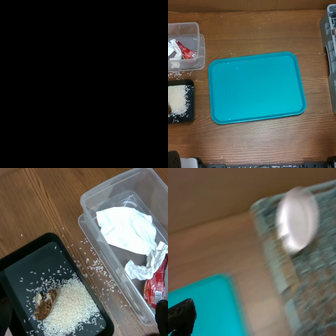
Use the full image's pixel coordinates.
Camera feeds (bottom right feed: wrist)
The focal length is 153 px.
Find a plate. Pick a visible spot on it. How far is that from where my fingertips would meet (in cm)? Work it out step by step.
Where the fingertips would meet: at (267, 307), depth: about 9.5 cm
Plate: at (297, 217), depth: about 46.6 cm
Ahead = object depth - fingertip depth = 46.6 - 9.5 = 37.1 cm
Right of the fingertips: about 9.1 cm
Down from the fingertips: about -14.0 cm
Straight-line distance = sqrt(ahead^2 + right^2 + down^2) = sqrt(37.1^2 + 9.1^2 + (-14.0)^2) = 40.7 cm
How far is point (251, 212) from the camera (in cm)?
65.1
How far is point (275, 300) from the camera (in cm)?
48.0
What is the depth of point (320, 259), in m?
0.52
